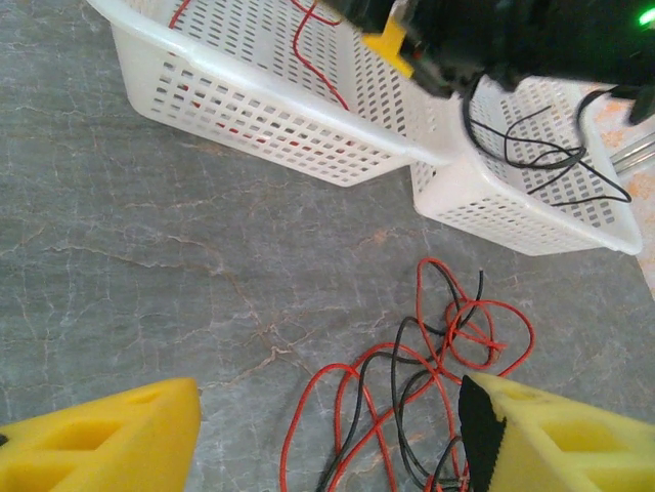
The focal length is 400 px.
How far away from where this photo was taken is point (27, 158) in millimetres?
241

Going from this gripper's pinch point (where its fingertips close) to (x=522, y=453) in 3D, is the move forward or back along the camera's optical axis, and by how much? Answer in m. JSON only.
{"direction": "back", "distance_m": 0.029}

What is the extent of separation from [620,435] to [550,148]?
0.55 meters

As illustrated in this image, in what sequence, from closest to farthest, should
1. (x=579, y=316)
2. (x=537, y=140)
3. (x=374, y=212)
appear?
(x=374, y=212) < (x=579, y=316) < (x=537, y=140)

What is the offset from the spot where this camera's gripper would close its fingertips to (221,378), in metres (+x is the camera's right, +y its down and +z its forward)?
(-0.063, 0.046, 0.153)

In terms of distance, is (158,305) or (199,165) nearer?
(158,305)

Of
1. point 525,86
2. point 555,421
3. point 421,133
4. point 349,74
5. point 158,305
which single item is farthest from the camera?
point 525,86

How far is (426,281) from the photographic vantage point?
0.38m

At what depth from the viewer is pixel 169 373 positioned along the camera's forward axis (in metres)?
0.23

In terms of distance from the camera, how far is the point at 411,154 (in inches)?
10.58

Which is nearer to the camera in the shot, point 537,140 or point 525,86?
point 537,140

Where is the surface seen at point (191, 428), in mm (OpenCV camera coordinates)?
(-30, 41, 91)

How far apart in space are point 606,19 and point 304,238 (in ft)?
0.74

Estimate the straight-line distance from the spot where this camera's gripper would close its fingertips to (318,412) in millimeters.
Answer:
193

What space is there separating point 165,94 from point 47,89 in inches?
3.37

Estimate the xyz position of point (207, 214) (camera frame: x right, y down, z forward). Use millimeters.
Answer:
(-83, -23, 288)

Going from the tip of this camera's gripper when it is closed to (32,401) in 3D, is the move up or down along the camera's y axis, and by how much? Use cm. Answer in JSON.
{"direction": "down", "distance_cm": 4.1}

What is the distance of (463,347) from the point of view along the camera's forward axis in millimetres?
368

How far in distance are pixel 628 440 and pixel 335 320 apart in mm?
250

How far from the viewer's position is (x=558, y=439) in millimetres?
71

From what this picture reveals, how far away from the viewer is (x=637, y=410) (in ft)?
1.56

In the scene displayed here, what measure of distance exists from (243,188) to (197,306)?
0.10 m

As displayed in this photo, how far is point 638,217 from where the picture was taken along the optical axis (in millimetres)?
747

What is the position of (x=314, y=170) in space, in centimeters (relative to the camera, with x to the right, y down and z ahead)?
(-0.7, -6.3, 33.4)

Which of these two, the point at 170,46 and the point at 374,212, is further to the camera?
the point at 374,212

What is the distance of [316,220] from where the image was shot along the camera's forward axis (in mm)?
340

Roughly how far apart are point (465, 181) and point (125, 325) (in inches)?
10.59
